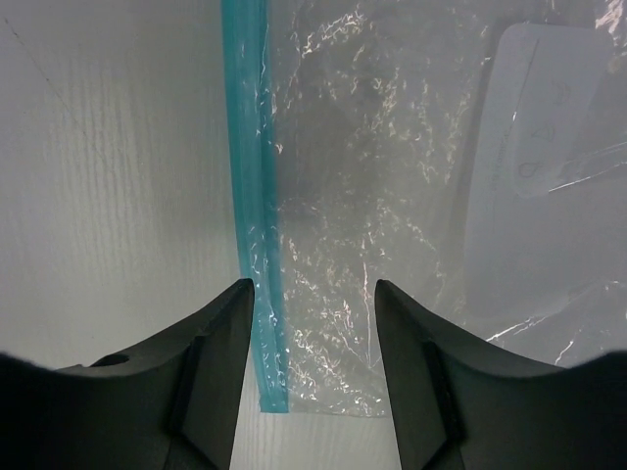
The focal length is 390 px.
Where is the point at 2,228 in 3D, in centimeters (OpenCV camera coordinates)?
(-12.9, -0.4, 15.6)

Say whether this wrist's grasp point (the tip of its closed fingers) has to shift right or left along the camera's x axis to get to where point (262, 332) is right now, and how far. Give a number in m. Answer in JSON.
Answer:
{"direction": "left", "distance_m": 0.027}

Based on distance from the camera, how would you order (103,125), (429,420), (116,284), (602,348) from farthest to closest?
(602,348) > (116,284) > (103,125) > (429,420)

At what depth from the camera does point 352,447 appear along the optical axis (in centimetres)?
25.0

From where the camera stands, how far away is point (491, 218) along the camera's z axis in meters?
0.191

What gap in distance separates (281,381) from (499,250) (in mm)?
137

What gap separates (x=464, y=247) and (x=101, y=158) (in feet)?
0.560

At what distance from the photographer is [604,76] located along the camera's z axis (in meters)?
0.168

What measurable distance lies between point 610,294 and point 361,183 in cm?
17.5

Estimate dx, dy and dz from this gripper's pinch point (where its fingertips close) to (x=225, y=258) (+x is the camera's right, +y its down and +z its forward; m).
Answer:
(-0.040, -0.011, 0.028)

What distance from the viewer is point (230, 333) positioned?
11.0cm

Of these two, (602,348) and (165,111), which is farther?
(602,348)

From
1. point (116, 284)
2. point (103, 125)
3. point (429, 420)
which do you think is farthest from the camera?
point (116, 284)

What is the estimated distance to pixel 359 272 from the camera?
0.192 metres

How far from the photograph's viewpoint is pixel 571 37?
6.24 inches

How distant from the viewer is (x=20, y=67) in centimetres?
13.3

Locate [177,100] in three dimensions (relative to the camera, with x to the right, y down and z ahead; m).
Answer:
(-0.053, -0.053, 0.146)

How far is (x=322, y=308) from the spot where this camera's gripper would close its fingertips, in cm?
5.2

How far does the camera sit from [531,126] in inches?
6.80

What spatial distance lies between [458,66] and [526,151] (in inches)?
2.14

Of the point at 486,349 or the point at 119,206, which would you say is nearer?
the point at 486,349

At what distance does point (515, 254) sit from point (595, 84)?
0.086 meters

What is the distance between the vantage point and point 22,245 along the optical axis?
0.525 ft

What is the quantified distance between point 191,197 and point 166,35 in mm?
61

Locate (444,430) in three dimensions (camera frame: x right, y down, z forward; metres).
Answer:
(0.023, 0.035, 0.070)

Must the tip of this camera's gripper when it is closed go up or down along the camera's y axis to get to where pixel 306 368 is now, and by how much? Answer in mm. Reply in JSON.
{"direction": "down", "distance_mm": 53}

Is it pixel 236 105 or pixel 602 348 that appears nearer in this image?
pixel 236 105
